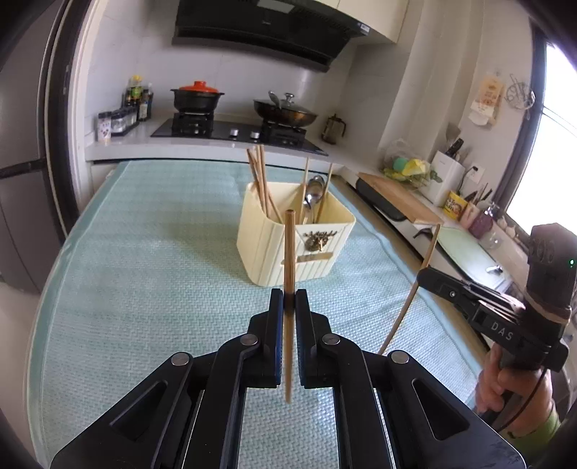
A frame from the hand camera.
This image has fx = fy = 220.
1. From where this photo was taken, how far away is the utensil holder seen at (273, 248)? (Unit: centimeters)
About 30.5 centimetres.
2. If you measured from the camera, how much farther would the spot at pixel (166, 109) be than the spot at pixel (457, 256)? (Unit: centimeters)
About 47.3 centimetres.
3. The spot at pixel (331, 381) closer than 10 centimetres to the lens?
Yes.
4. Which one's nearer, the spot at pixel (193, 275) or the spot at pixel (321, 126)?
The spot at pixel (193, 275).
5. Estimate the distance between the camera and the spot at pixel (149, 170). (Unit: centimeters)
About 56.7 centimetres.
